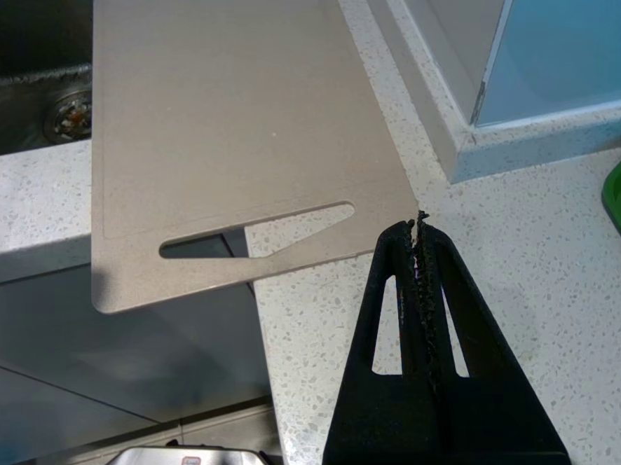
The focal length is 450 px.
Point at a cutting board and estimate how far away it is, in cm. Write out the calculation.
Location: (242, 141)
Edges: (92, 156), (398, 156)
Size in pixels = 398 - 92 = 306 px
Actual size ≈ 26.2 cm
Depth = focal length × actual size / size in pixels = 450 × 26.2 / 306 = 38.5 cm
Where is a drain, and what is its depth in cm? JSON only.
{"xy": [68, 121], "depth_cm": 71.8}
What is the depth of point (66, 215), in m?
0.367
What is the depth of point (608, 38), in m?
0.300
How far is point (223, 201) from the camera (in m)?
0.365
